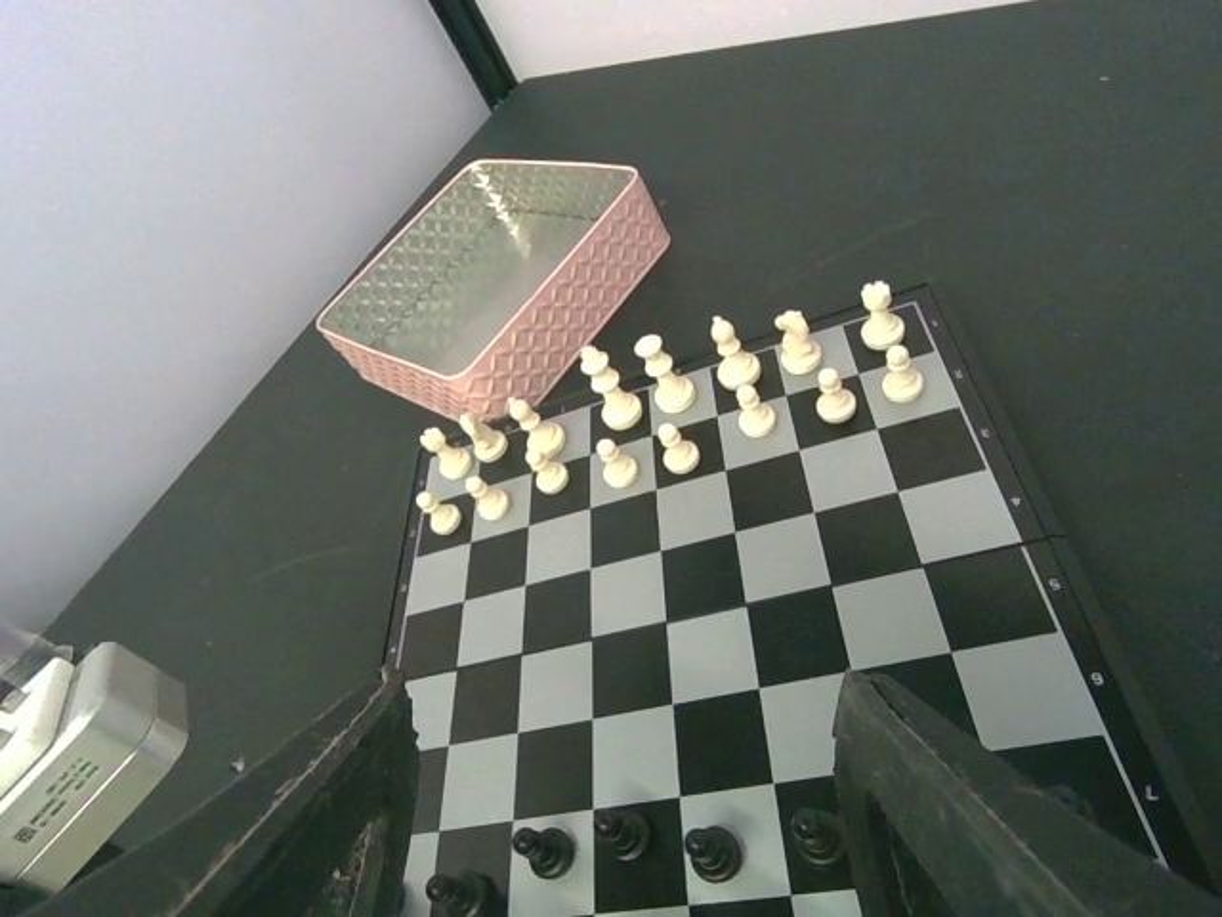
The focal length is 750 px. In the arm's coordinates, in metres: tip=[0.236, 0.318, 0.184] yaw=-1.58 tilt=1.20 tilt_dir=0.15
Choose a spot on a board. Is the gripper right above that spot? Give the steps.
Board: pixel (638, 648)
Where the gripper would land: below the image
Offset right in the image: about -0.060 m
Offset up in the image: about 0.094 m
Image right, in the arm's axes = (cos(yaw), sin(yaw)) = (cos(-1.58), sin(-1.58)) = (-0.009, -1.000)
Image up, in the arm's axes = (-sin(yaw), cos(yaw)) = (1.000, -0.009)
Move = offset right * image right + offset up * image up = -0.060 * (-0.009, -1.000) + 0.094 * (1.000, -0.009) = (0.095, 0.059) m
Goal = tip + move = (0.236, 0.318) + (0.095, 0.059) = (0.331, 0.377) m
Distance to move = sqrt(0.095^2 + 0.059^2) = 0.112 m
Lined up (within 0.02 m)? 0.112 >= 0.02, so no
